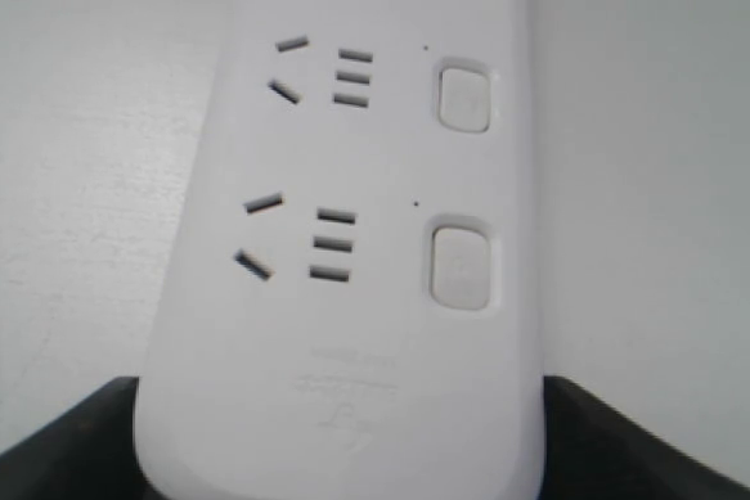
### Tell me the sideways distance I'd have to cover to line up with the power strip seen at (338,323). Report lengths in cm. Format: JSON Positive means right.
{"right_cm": -0.1}

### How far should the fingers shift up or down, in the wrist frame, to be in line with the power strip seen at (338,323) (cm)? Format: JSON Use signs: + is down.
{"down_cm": -2.6}

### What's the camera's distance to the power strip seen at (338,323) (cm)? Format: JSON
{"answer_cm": 10.9}

